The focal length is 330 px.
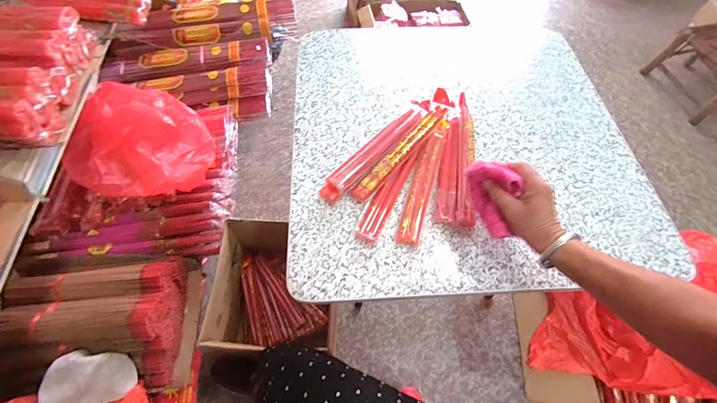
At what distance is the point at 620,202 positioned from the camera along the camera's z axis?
2.058 ft

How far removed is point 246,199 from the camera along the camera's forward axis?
134.9 centimetres

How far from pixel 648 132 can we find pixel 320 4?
5.790 ft

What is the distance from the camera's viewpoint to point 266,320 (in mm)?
1026

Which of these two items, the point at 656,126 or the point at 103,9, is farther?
the point at 656,126

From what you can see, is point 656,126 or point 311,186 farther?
point 656,126

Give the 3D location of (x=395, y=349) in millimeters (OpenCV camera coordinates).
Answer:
(120, 475, 1075)

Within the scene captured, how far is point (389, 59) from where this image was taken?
0.81 metres

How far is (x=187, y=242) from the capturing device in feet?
3.22

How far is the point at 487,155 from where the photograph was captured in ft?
2.19

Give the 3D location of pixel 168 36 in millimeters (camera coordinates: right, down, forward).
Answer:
(-770, -668, 1355)

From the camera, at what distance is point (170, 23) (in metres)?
1.38

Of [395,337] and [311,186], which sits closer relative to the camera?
[311,186]

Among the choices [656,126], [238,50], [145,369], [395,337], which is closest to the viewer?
[145,369]

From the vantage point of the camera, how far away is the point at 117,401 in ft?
2.44

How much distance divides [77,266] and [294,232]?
0.72 m

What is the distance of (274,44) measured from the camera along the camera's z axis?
4.675 feet

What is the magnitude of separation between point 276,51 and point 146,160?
0.80 metres

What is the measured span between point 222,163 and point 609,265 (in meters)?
0.99

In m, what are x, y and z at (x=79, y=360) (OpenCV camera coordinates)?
(-0.599, 0.340, 0.717)

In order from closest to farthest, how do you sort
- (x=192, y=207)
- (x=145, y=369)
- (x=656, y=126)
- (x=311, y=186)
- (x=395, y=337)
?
(x=311, y=186), (x=145, y=369), (x=192, y=207), (x=395, y=337), (x=656, y=126)

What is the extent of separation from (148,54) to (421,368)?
4.900ft

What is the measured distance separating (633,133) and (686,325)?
153.6 centimetres
